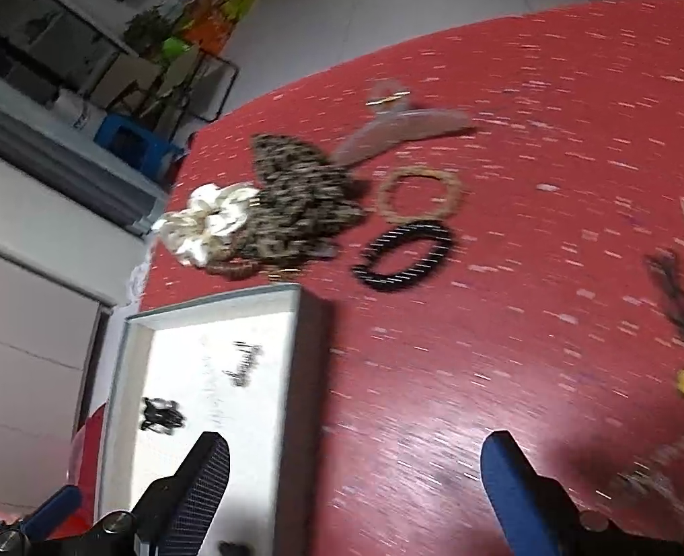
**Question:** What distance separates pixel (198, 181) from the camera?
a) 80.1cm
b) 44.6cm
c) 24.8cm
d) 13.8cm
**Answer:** b

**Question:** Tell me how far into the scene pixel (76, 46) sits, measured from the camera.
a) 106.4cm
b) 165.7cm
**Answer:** b

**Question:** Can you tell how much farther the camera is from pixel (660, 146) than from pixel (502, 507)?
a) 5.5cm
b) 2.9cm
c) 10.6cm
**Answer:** c

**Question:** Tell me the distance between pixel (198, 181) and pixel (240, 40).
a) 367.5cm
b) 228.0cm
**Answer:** b

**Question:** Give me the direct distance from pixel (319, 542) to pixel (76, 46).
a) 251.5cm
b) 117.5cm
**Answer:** a

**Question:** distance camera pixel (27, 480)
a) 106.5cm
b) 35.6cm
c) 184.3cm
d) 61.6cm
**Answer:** a

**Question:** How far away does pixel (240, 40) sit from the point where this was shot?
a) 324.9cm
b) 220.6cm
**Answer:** b

